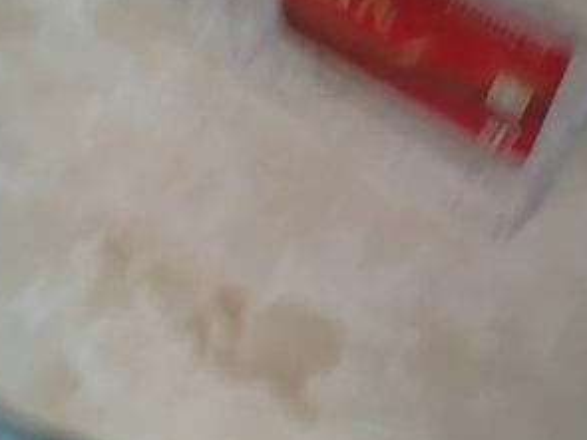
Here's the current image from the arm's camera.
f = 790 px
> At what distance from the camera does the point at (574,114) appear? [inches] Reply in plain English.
Seen from the camera, the point at (574,114) lies at a depth of 9.0 in.
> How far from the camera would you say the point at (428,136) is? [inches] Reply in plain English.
From the viewpoint of this photo, the point at (428,136) is 9.1 in away.
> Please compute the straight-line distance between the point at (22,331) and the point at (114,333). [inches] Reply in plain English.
The 3D distance between the point at (22,331) and the point at (114,333) comes to 1.0 in.
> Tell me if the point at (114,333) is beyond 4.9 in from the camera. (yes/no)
yes
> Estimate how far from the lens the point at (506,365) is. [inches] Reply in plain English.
In this image, the depth of the point at (506,365) is roughly 8.2 in.
